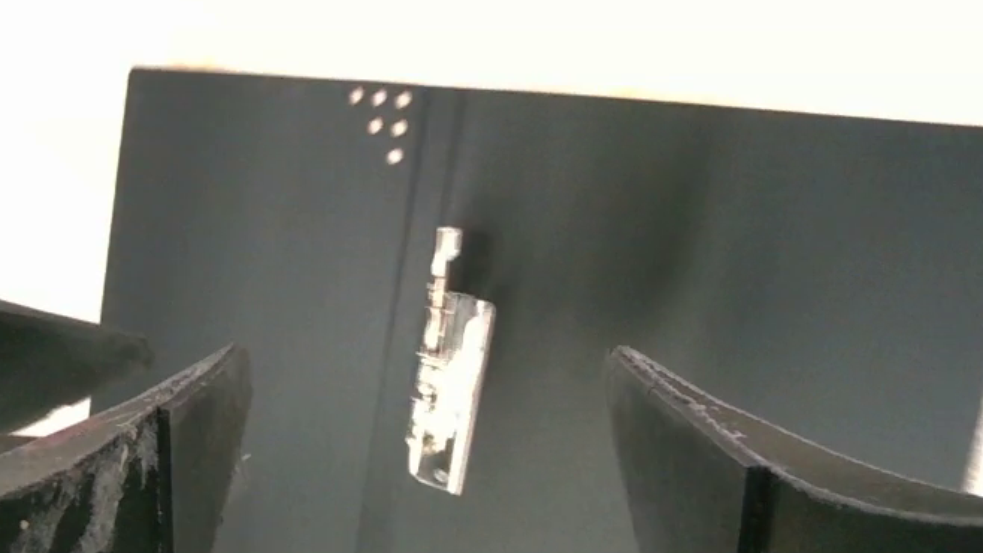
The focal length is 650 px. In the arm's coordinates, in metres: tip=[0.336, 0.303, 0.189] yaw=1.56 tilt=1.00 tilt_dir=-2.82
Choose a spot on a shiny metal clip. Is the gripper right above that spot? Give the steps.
Shiny metal clip: at (462, 316)
Where the gripper would land: (596, 332)
Error right in the image ≈ -0.068 m
Error up in the image ≈ 0.006 m
Image right, in the arm's axes = (cos(yaw), sin(yaw)) = (cos(1.56), sin(1.56)) = (0.011, 1.000)
Image up, in the arm's axes = (-sin(yaw), cos(yaw)) = (-1.000, 0.011)
Move = error right × image right + error up × image up = -0.068 × (0.011, 1.000) + 0.006 × (-1.000, 0.011) = (-0.007, -0.068) m
Target = tip + move = (0.336, 0.303) + (-0.007, -0.068) = (0.329, 0.235) m
Distance to move = √((-0.007)² + (-0.068)²) = 0.068 m
Lined up (within 0.02 m)? 0.068 ≥ 0.02, so no
